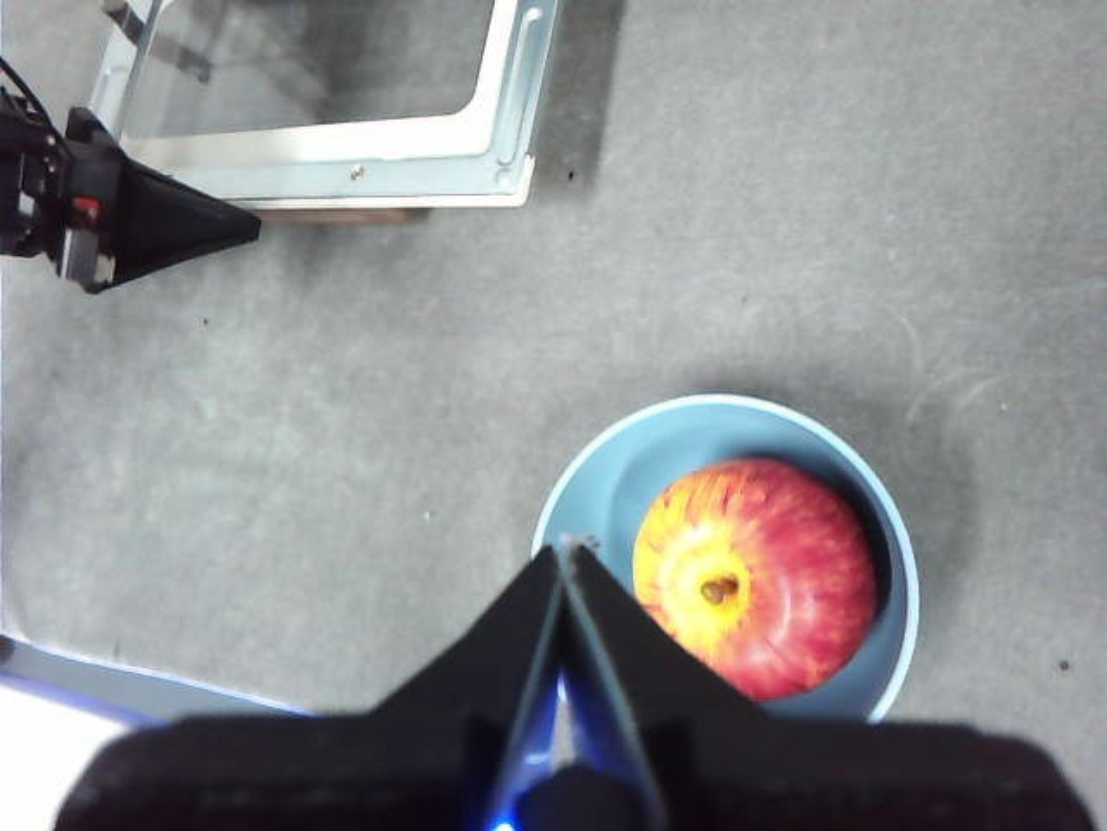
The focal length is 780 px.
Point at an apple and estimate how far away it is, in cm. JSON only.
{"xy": [755, 575], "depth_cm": 22.6}
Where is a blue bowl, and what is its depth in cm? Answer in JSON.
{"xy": [601, 497], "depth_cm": 28.6}
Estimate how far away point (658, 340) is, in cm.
32.7
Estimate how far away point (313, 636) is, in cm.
36.0
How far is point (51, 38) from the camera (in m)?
0.549
